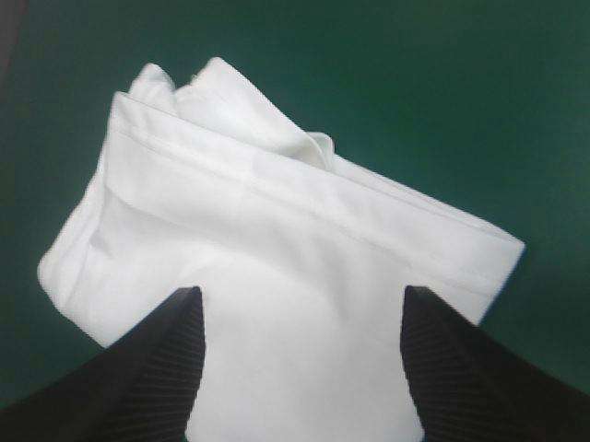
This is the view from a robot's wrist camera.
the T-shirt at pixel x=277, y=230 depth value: 254 millimeters
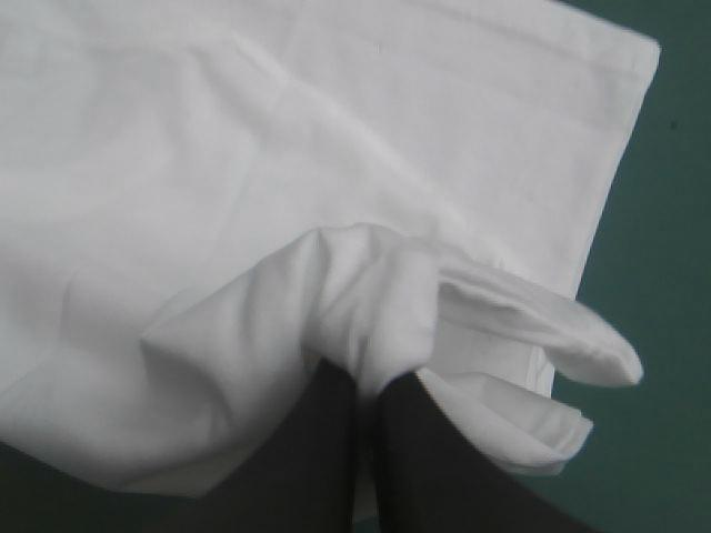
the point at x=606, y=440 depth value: 248 millimeters
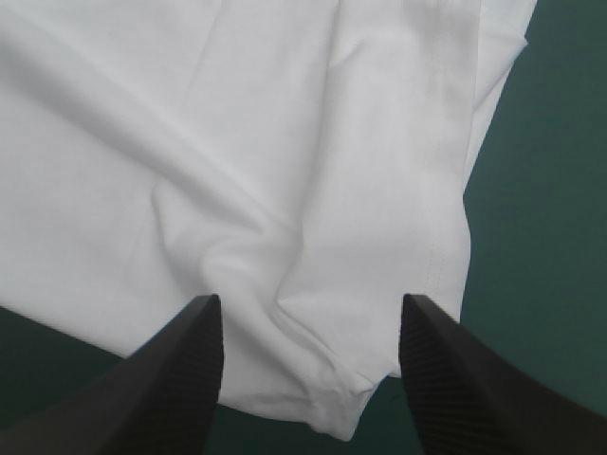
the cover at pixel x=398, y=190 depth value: 251 millimeters
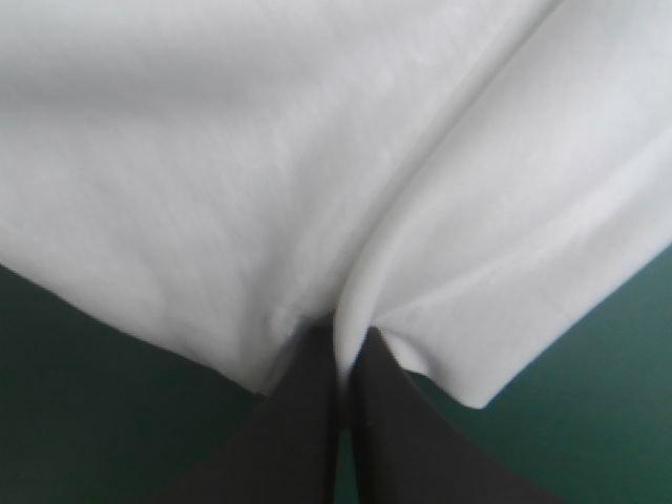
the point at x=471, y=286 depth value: 114 millimeters
